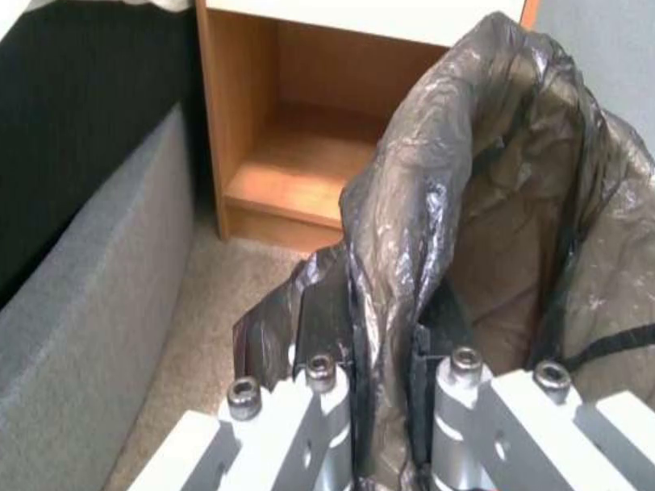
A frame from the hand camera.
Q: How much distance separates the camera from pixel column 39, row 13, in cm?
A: Pixel column 39, row 13 has a depth from the camera of 27.5 cm.
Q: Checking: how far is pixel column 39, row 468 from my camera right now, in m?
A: Along the camera's viewing axis, pixel column 39, row 468 is 0.285 m out.
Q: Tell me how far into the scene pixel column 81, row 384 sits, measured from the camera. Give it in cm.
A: From the viewpoint of this photo, pixel column 81, row 384 is 32.3 cm away.
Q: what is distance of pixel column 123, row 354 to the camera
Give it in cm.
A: The estimated depth of pixel column 123, row 354 from the camera is 38.3 cm.
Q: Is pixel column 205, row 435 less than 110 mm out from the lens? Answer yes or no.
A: Yes
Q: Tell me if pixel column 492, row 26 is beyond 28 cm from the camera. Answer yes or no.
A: No
